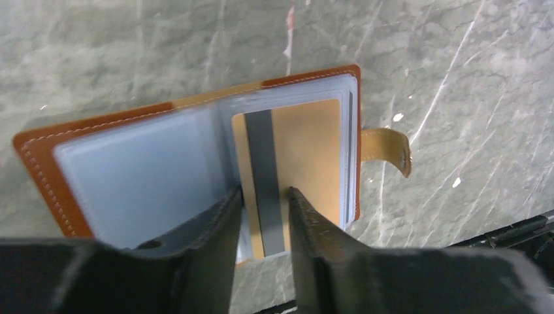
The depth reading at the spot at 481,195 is 27 centimeters.
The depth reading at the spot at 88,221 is 12 centimeters.
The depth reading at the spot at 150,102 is 12 centimeters.
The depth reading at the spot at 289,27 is 14 centimeters.
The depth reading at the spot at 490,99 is 22 centimeters.
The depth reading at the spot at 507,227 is 32 centimeters.
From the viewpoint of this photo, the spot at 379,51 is 16 centimeters away.
